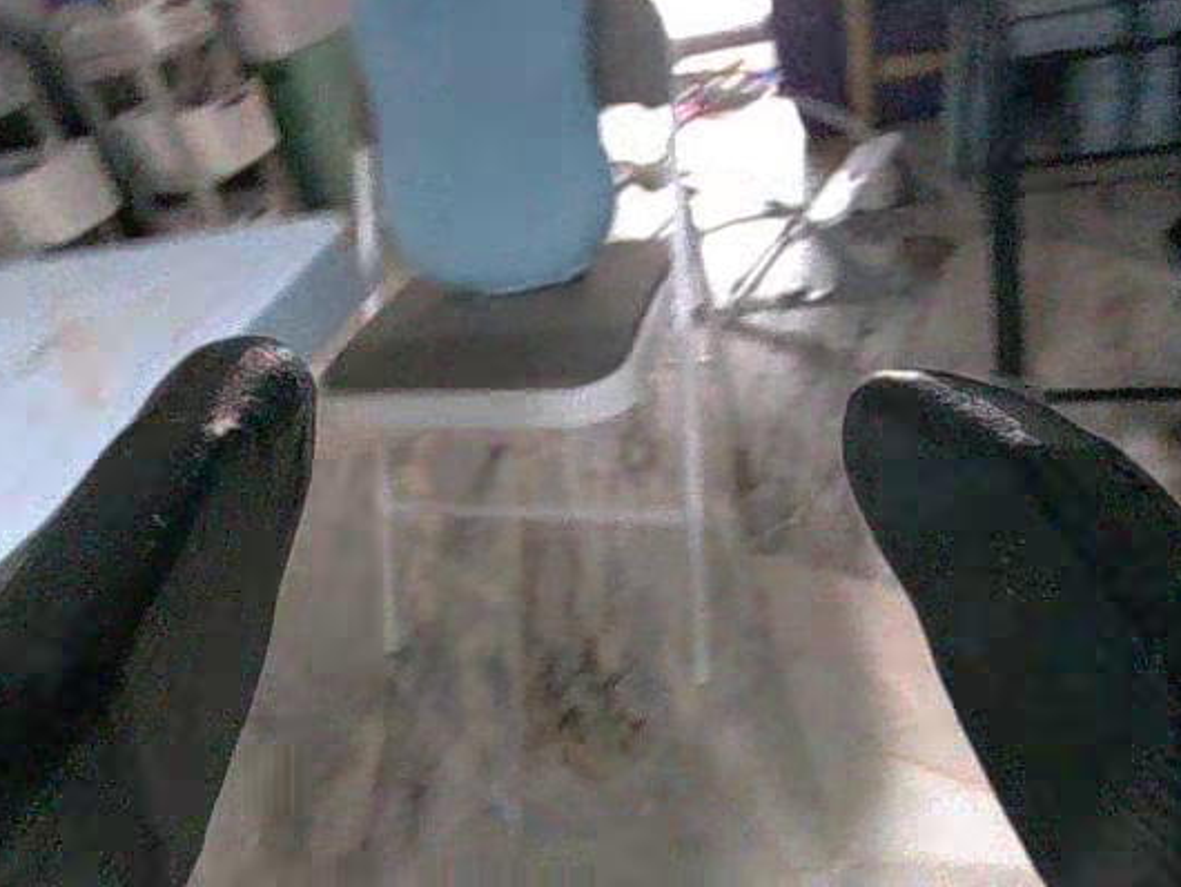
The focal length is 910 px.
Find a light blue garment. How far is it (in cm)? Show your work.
Position in the image: (469, 1)
Opposite edges: (374, 103), (586, 74)
Apparent span = sqrt((586 - 374)**2 + (103 - 74)**2) = 214 px
True span ~ 25.1 cm
Depth = focal length * true span / apparent span = 910 * 25.1 / 214 = 106.7 cm
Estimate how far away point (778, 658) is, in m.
0.99
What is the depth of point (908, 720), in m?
0.91
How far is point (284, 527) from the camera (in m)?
0.09
